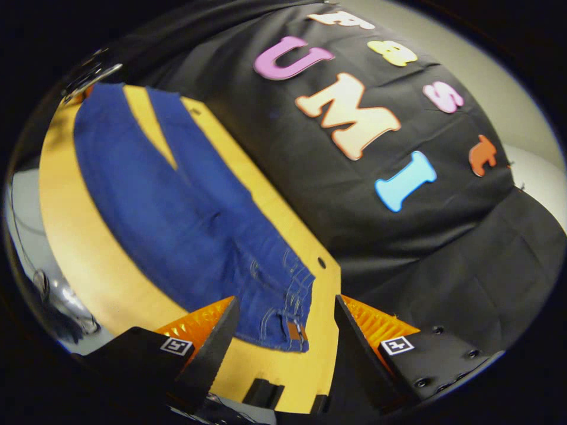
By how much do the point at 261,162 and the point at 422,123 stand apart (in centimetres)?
75.0

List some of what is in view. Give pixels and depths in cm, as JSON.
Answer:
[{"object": "waist", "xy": [289, 307], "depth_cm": 36.8}]

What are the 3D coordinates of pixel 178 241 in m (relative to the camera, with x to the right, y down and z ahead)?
(-0.171, 0.052, 0.270)

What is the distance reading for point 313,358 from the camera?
307 mm

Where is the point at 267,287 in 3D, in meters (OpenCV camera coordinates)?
(-0.034, 0.181, 0.372)

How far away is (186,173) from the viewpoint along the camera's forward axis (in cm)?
39.3

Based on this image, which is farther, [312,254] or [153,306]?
[312,254]

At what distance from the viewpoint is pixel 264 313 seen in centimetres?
30.7

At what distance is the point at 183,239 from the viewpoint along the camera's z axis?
11.02 inches

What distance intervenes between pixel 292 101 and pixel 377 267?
93.7cm

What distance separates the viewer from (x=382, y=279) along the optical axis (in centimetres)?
82.7

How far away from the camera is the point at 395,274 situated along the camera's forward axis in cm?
80.4

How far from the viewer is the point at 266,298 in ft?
1.124

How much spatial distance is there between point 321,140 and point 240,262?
57.9 centimetres

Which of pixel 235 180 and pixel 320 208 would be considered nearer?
pixel 235 180

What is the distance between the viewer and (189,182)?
0.381m

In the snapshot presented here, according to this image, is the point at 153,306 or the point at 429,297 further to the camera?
the point at 429,297

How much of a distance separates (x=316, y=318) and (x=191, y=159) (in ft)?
1.942
